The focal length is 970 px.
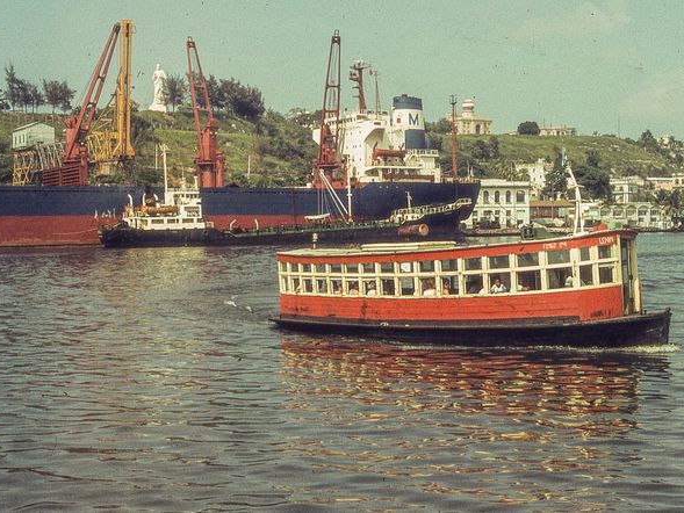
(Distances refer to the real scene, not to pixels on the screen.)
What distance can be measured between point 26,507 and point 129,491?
1.44 m

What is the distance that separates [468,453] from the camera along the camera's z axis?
15827mm

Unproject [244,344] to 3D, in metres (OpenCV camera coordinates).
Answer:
(-2.98, 2.68, 29.75)

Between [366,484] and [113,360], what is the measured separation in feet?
47.4

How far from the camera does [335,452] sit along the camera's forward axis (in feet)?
52.8

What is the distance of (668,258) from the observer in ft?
240

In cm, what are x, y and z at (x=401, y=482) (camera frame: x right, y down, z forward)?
(87, 333, 1432)

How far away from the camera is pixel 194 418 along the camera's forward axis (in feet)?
62.4

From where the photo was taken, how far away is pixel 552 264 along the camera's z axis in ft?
82.6

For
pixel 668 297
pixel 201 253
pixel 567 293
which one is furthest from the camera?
pixel 201 253

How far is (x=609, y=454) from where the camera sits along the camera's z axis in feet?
51.3

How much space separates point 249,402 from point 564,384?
6892mm

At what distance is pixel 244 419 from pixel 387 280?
36.0 ft

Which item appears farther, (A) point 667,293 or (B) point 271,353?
(A) point 667,293

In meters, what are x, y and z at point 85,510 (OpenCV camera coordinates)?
(-3.54, 3.50, 13.42)

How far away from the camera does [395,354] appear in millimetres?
26244

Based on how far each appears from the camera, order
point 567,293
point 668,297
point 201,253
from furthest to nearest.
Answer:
point 201,253, point 668,297, point 567,293

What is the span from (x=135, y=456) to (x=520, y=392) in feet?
27.7

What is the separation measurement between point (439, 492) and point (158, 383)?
10.9 m

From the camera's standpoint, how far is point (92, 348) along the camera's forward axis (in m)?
29.5

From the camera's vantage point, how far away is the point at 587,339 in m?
24.9

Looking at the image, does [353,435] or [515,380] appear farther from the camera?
[515,380]
